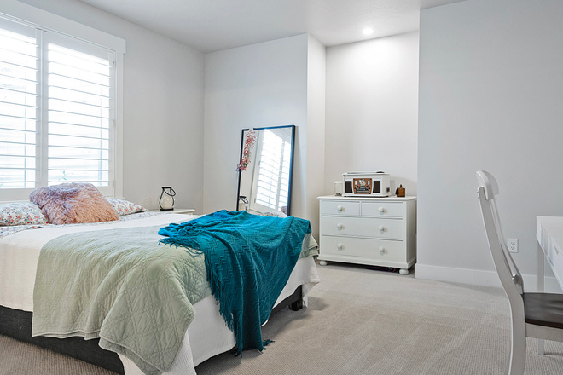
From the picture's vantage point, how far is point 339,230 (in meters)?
4.45

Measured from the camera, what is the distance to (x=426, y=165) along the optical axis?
396 cm

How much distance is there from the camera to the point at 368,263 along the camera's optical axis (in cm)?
428

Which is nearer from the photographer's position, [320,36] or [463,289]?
[463,289]

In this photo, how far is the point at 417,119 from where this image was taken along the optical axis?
439 cm

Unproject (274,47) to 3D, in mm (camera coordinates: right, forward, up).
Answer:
(-91, 4844, 1675)

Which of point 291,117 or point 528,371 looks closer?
point 528,371

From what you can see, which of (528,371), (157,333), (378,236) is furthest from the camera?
(378,236)

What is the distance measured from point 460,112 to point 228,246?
2.75 meters

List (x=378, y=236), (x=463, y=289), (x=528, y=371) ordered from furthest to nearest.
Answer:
(x=378, y=236)
(x=463, y=289)
(x=528, y=371)

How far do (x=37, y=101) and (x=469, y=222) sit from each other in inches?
154

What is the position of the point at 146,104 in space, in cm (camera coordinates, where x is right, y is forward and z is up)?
(-149, 441, 91)

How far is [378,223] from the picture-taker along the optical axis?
13.9 ft

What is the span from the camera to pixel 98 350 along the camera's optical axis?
1908 millimetres

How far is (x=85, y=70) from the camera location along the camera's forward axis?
3.74m

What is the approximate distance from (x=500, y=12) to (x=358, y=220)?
7.59 feet

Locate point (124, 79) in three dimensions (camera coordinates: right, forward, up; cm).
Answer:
(-162, 414, 111)

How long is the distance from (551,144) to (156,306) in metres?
3.42

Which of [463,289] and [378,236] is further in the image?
[378,236]

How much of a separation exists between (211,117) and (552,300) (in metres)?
4.31

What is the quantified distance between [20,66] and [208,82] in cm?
243

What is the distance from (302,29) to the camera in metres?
4.50

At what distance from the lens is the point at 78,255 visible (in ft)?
6.64
